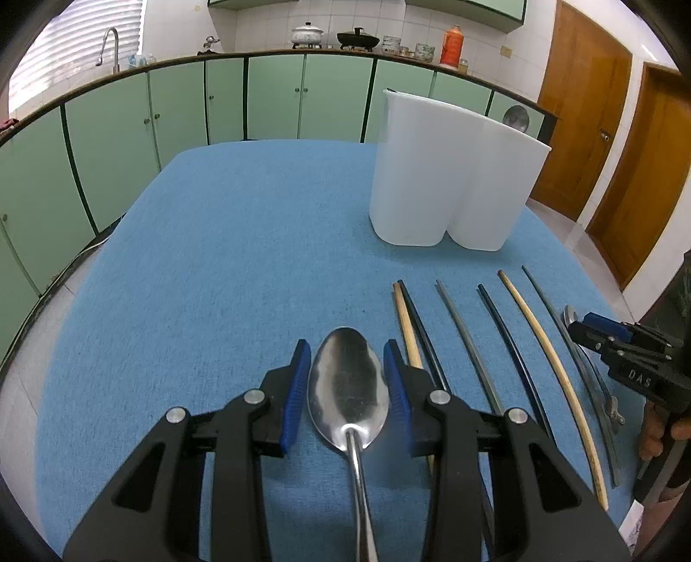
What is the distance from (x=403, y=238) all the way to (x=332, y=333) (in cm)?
12.4

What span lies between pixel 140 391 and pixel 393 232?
0.215m

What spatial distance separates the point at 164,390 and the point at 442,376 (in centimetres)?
15.6

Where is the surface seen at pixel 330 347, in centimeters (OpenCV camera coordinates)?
(-0.8, 2.8, 11.7)

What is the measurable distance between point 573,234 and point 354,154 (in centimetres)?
225.7

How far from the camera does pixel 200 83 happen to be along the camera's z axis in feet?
3.444

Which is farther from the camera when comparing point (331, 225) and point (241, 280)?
point (331, 225)

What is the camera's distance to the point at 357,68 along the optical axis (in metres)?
1.232

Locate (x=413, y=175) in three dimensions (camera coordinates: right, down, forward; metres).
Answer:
(0.048, -0.078, 0.176)

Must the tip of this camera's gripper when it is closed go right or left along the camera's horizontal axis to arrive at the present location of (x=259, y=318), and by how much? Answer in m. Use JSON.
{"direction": "left", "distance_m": 0.052}

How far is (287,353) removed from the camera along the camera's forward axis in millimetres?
140

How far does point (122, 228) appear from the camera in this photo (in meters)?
0.198

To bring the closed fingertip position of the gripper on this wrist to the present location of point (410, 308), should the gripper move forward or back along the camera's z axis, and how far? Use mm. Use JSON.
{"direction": "forward", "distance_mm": 39}

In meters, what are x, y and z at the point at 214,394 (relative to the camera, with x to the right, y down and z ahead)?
(-0.068, 0.057, 0.116)

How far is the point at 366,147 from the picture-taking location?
398 millimetres

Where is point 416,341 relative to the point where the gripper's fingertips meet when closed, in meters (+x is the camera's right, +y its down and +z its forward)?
(0.042, 0.000, 0.024)

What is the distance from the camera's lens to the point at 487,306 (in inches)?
7.20

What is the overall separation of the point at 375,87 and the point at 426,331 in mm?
1692

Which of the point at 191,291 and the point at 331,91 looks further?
the point at 331,91

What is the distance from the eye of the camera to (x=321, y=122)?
156.2 centimetres

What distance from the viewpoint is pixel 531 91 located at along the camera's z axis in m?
1.279

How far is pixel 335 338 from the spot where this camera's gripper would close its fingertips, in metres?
0.015

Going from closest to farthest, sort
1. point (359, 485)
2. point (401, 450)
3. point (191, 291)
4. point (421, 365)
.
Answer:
point (359, 485), point (401, 450), point (421, 365), point (191, 291)

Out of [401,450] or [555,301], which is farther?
[555,301]

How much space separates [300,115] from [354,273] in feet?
5.973

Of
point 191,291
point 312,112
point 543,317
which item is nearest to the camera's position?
point 191,291

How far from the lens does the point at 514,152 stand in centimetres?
16.1
